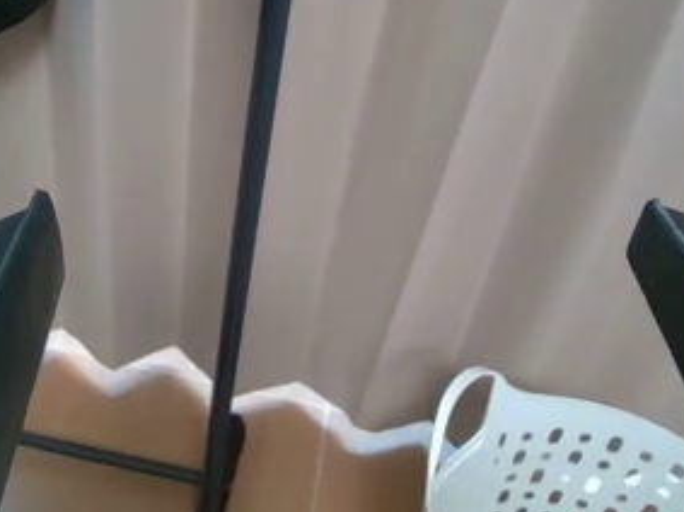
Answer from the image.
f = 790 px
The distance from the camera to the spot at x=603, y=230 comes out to 94.6 cm.
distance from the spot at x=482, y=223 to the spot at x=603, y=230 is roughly 14.2 cm
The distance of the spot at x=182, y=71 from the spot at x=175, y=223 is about 23.1 cm.
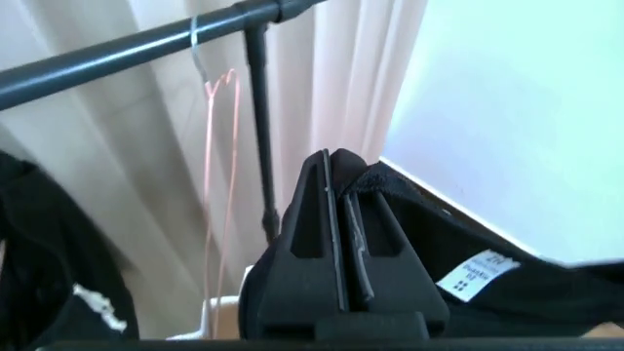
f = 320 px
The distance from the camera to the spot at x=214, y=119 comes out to 76.2 cm.
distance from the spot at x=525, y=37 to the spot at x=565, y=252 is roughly 88.8 cm
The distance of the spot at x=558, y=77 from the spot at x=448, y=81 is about 35.7 cm.
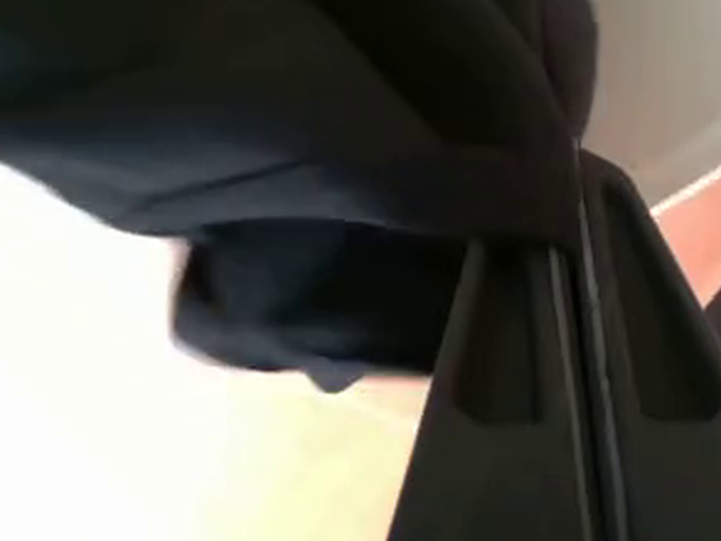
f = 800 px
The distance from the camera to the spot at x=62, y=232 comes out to 54.4 cm.
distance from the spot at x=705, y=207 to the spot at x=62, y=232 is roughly 48.4 cm
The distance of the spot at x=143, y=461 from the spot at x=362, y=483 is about 17.6 cm.
